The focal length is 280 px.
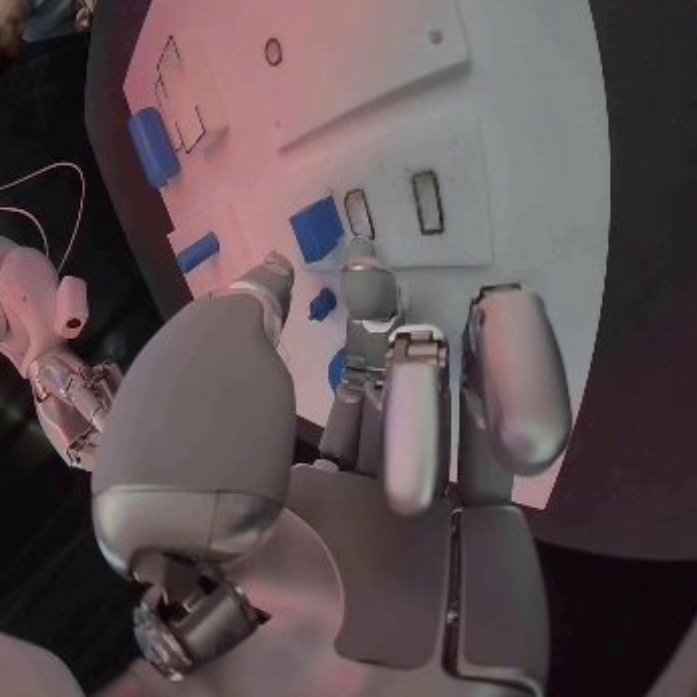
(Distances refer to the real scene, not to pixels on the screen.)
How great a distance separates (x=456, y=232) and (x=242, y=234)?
0.581ft

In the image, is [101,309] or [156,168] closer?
[156,168]

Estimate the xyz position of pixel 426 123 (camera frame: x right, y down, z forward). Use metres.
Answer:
(0.036, -0.076, 0.101)

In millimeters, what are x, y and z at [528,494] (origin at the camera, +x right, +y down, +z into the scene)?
(138, 90, 177)

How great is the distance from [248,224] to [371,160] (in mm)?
128

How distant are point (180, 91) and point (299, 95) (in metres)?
0.12

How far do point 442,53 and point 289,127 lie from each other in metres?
0.09

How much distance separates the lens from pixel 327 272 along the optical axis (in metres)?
0.19

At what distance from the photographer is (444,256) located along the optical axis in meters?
0.13

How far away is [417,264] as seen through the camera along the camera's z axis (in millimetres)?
140

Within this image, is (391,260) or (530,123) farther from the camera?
(391,260)

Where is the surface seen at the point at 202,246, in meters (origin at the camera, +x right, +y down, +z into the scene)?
(-0.128, -0.071, 0.212)

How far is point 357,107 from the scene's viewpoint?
0.360 ft

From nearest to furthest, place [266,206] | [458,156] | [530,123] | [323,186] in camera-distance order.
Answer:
[530,123] < [458,156] < [323,186] < [266,206]

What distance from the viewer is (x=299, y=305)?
0.747ft

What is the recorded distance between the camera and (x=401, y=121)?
0.11 metres

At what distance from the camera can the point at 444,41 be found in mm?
76

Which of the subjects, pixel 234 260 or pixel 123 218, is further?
pixel 123 218

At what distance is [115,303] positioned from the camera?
573 mm

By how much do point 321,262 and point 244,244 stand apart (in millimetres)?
85

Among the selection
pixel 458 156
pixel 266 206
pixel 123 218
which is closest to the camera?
pixel 458 156

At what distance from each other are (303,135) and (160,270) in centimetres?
47.4

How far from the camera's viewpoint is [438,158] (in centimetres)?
10.6
